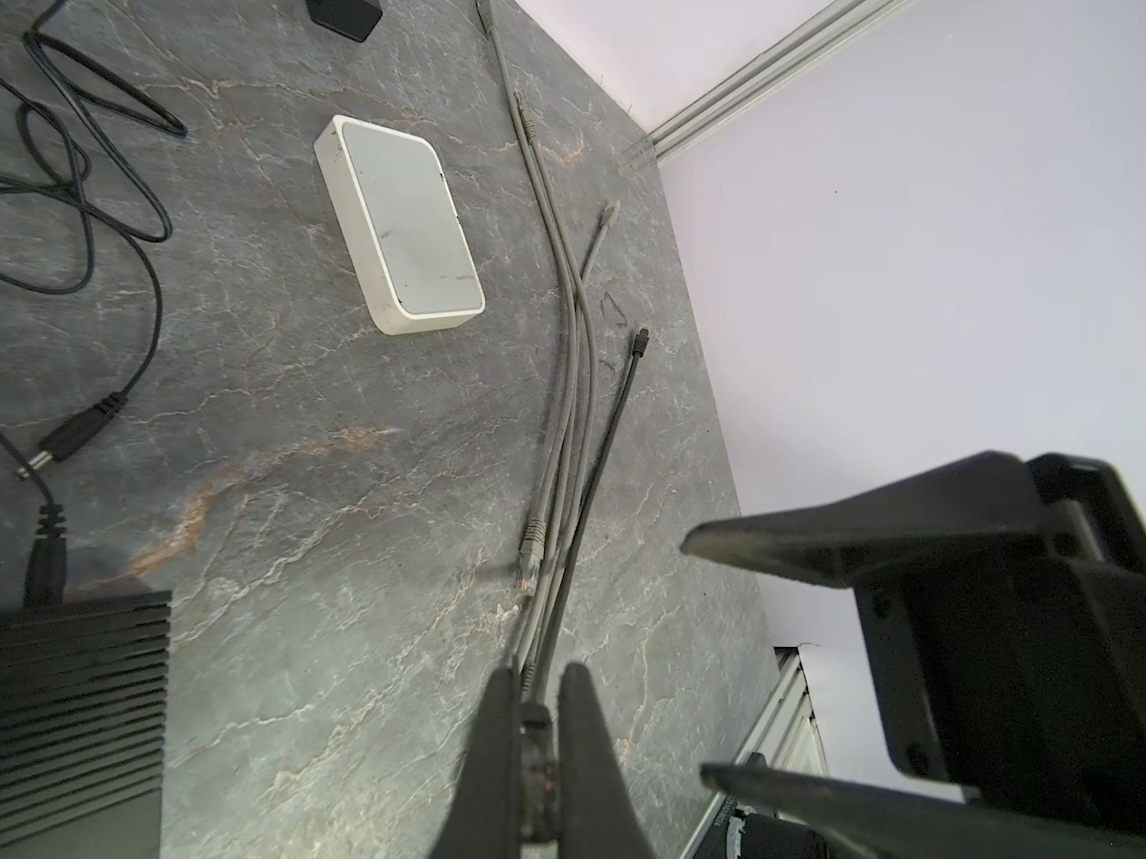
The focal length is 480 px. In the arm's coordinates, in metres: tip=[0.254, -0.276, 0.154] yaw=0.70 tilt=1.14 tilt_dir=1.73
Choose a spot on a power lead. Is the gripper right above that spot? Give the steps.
Power lead: pixel (58, 445)
Spot straight below the gripper: (238, 683)
Gap right in the picture ≈ -0.071 m
Gap up in the picture ≈ 0.065 m
Picture right, in the arm's axes = (cos(yaw), sin(yaw)) = (cos(0.70), sin(0.70)) = (0.765, 0.644)
Picture up, in the arm's axes = (-sin(yaw), cos(yaw)) = (-0.644, 0.765)
Move = gap right × picture right + gap up × picture up = -0.071 × (0.765, 0.644) + 0.065 × (-0.644, 0.765) = (-0.096, 0.004) m
Goal = tip + move = (0.254, -0.276) + (-0.096, 0.004) = (0.158, -0.272) m
Distance to move = √((-0.096)² + 0.004²) = 0.096 m
Lined up (within 0.02 m)? 0.096 ≥ 0.02, so no
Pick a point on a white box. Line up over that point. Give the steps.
White box: pixel (383, 168)
Spot straight below the gripper: (238, 683)
Gap right in the picture ≈ 0.010 m
Gap up in the picture ≈ 0.234 m
Picture right, in the arm's axes = (cos(yaw), sin(yaw)) = (cos(0.70), sin(0.70)) = (0.765, 0.644)
Picture up, in the arm's axes = (-sin(yaw), cos(yaw)) = (-0.644, 0.765)
Move = gap right × picture right + gap up × picture up = 0.010 × (0.765, 0.644) + 0.234 × (-0.644, 0.765) = (-0.143, 0.185) m
Goal = tip + move = (0.254, -0.276) + (-0.143, 0.185) = (0.111, -0.091) m
Distance to move = √((-0.143)² + 0.185²) = 0.234 m
Lined up to begin with (within 0.02 m)? 0.234 ≥ 0.02, so no
